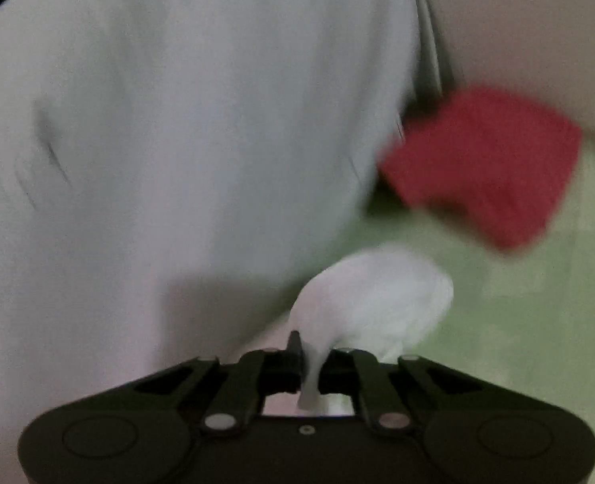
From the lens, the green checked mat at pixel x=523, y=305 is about 19 centimeters away.
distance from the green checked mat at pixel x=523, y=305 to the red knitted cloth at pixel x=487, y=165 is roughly 14 centimeters
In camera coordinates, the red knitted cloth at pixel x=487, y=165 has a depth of 25 centimeters.
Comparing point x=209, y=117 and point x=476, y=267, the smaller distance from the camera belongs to point x=209, y=117.
